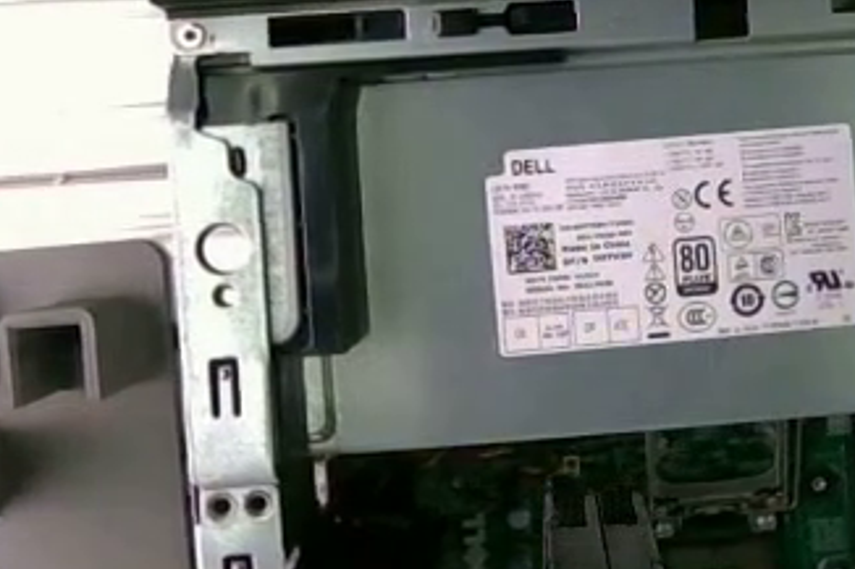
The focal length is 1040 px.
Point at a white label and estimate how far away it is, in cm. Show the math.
Location: (667, 239)
Opposite edges: (666, 140), (683, 339)
Span in pixels = sqrt((683 - 666)^2 + (339 - 140)^2) = 200 px
Real span ≈ 4.2 cm
Distance = focal length * real span / span in pixels = 1040 * 4.2 / 200 = 21.8 cm
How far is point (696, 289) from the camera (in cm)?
21.7
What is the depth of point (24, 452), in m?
0.363
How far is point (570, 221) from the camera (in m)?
0.216
